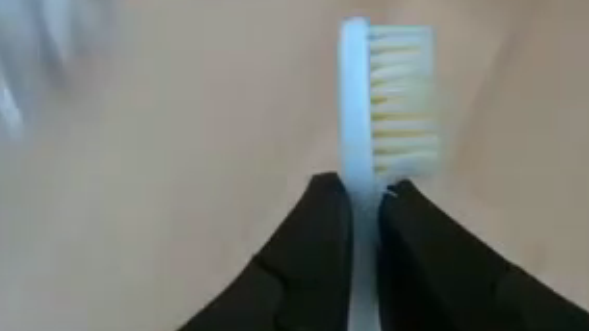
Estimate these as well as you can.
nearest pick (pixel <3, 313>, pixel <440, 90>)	Pixel <3, 313>.
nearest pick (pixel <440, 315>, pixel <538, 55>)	Pixel <440, 315>.
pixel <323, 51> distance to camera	0.235 m.
